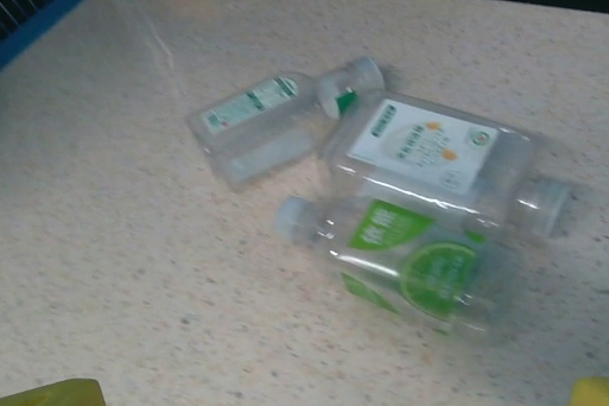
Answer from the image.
Query: Does a rightward nudge carry the white label near (x=413, y=141) toward the centre or away from the centre of the image?
Result: away from the centre
Query: If a person described the white cap near (x=290, y=221) as being to the left of the white label near (x=413, y=141) here, did they get it right?
Result: yes
Query: If this photo were rotated 180 degrees, which would then sit nearer the bottom edge, the green-edged label near (x=355, y=286) or the green label near (x=389, y=224)?
Result: the green label
Query: To line the white cap near (x=290, y=221) up vertically with the lime label near (x=435, y=272) in the picture, must the white cap near (x=290, y=221) slide to the right?
Result: yes
